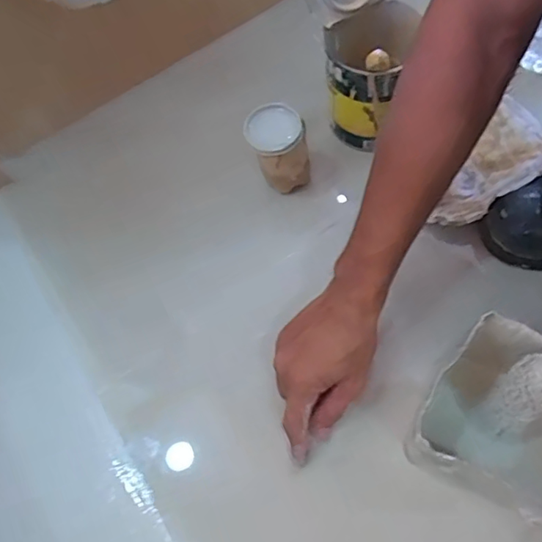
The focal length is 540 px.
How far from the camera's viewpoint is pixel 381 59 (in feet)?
1.54

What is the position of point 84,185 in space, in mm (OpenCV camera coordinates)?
(-220, -106, 674)

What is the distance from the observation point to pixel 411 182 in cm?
41.0

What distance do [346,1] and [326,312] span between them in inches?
12.06

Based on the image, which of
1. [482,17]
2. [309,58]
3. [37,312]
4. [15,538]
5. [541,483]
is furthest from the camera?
[309,58]

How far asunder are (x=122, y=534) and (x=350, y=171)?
42.0cm

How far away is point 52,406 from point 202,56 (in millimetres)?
456

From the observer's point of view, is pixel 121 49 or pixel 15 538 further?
pixel 121 49

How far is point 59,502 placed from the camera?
0.53 m

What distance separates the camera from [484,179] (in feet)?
1.77

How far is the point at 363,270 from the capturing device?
1.460 feet

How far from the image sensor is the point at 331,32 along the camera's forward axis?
53.2cm

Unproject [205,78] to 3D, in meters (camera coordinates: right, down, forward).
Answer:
(-0.081, -0.253, 0.705)

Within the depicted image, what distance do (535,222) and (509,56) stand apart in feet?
0.61

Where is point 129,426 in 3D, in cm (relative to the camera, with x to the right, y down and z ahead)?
(-13.0, 14.6, 53.7)

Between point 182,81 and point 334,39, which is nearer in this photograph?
point 334,39

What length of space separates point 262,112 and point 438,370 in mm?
310

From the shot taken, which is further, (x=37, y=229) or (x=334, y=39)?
(x=37, y=229)

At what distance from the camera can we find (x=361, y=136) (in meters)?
0.60

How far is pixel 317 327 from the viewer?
470mm

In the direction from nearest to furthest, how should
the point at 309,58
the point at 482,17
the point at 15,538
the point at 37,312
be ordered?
the point at 482,17, the point at 15,538, the point at 37,312, the point at 309,58

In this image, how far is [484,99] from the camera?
0.38 m

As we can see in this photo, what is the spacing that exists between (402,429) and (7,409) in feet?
1.29
